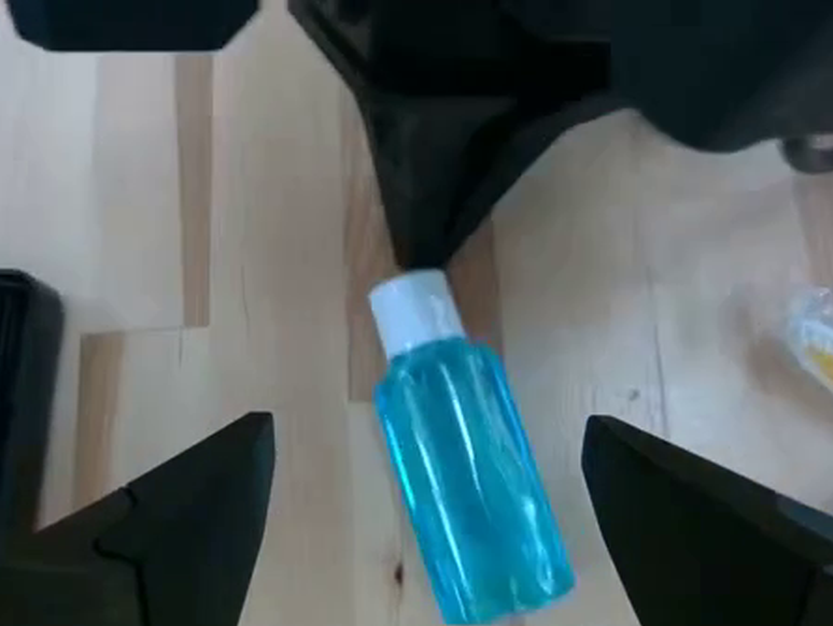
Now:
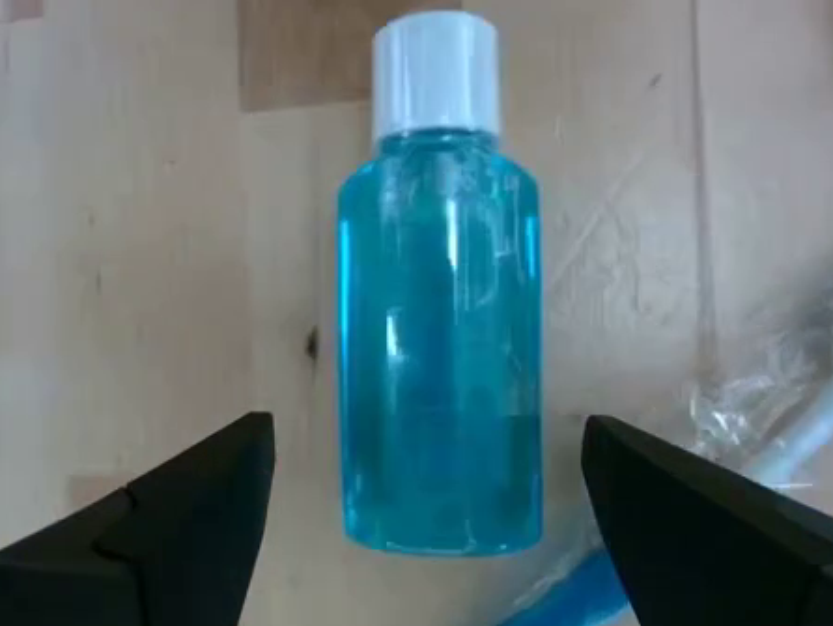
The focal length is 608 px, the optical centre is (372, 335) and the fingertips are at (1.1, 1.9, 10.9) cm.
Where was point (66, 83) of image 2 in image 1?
[224, 374]
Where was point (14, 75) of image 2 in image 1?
[186, 366]
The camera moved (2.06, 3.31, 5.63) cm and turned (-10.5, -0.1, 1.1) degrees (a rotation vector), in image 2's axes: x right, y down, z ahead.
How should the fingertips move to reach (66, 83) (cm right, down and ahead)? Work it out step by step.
Match in image 1: (224, 374)
Lens distortion: small
Without the rotation = (224, 374) rotated by (10.5, 0.1, -1.1) degrees = (224, 265)
Disparity in y = 265 − 83 = 182 px
Pixels from centre = 265 − 335 = -70 px
Depth = (focal length × move down − pixels from centre × move ahead) / disparity = (608 × 3.31 − (-70) × 5.63) / 182 = (2012.48 − (-394.1)) / 182 = 2406.58 / 182 = 13.2 cm
Right of the camera = (x − centre x) × depth / focal length = (66 − 372) × 13.2 / 608 = -6.6 cm
Down from the camera = (y − centre y) × depth / focal length = (83 − 335) × 13.2 / 608 = -5.5 cm
From the fingertips = (right, down, depth) − fingertips = (-6.6, -5.5, 13.2) − (1.1, 1.9, 10.9) = (-7.7, -7.4, 2.3) cm
Would closing now pinch that exact spot? no
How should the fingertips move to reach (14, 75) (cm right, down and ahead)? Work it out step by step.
Match in image 1: (186, 366)
Lens distortion: small
Without the rotation = (186, 366) rotated by (10.5, 0.1, -1.1) degrees = (185, 258)
Disparity in y = 258 − 75 = 183 px
Pixels from centre = 258 − 335 = -77 px
Depth = (focal length × move down − pixels from centre × move ahead) / disparity = (608 × 3.31 − (-77) × 5.63) / 183 = (2012.48 − (-433.51)) / 183 = 2445.99 / 183 = 13.4 cm
Right of the camera = (x − centre x) × depth / focal length = (14 − 372) × 13.4 / 608 = -7.9 cm
Down from the camera = (y − centre y) × depth / focal length = (75 − 335) × 13.4 / 608 = -5.7 cm
From the fingertips = (right, down, depth) − fingertips = (-7.9, -5.7, 13.4) − (1.1, 1.9, 10.9) = (-9.0, -7.6, 2.5) cm
Would closing now pinch that exact spot? no
